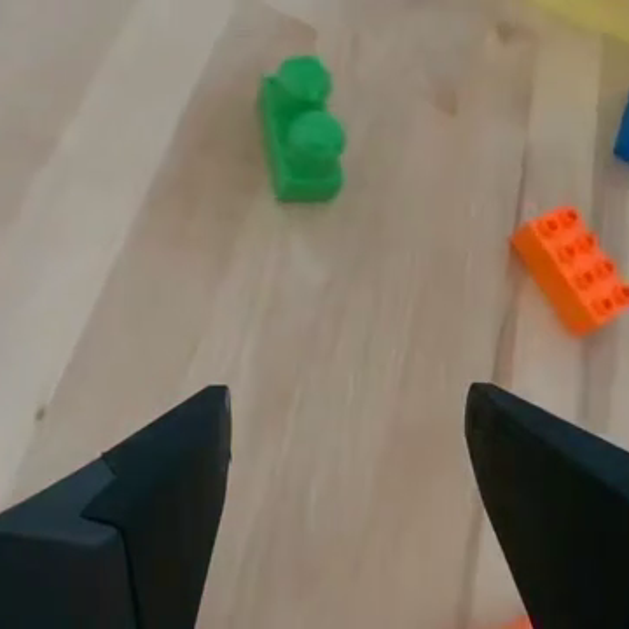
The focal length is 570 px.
The span of the orange block @ x=584, y=287 from edge to edge is 35mm.
Measured from the camera, the orange block @ x=584, y=287 is 286mm away.
